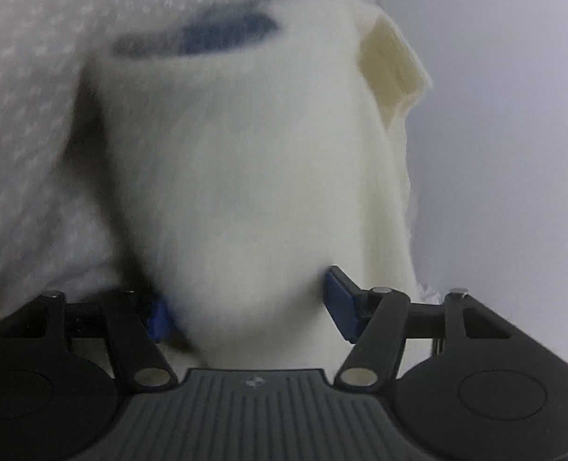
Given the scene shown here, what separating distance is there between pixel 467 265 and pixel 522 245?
0.246 m

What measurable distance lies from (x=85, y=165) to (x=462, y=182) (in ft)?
4.345

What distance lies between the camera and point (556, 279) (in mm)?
1116

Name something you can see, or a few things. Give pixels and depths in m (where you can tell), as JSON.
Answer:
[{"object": "plain white wall", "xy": [515, 107], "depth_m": 1.016}, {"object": "folded sweater", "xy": [257, 159]}]

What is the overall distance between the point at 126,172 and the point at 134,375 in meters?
0.062

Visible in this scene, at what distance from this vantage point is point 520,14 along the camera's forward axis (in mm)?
881

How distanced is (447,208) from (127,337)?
134.5 cm

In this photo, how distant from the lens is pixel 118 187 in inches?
3.94

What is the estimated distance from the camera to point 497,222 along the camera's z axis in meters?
1.173

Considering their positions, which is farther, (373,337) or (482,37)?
(482,37)

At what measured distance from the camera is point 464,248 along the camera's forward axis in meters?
1.260

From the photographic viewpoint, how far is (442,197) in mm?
1238

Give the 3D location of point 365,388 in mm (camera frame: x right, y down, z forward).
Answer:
(16, 31, 62)

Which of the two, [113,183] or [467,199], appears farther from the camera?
[467,199]

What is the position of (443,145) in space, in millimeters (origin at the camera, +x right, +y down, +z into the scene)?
(590, -298, 1177)

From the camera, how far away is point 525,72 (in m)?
0.955

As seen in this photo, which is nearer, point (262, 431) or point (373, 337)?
point (262, 431)

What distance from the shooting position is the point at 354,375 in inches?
2.60
